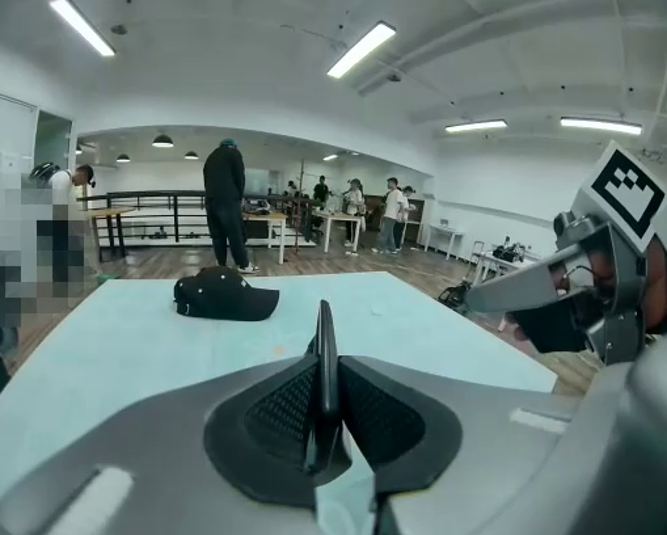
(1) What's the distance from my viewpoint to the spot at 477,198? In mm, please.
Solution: 4032mm from the camera.
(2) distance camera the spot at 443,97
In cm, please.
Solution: 278cm, roughly.
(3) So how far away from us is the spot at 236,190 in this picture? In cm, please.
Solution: Roughly 194cm.
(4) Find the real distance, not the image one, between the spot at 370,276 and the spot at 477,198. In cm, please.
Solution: Roughly 489cm in a straight line.
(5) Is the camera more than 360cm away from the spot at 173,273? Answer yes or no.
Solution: no
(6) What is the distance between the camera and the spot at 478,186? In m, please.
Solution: 3.94m from the camera.
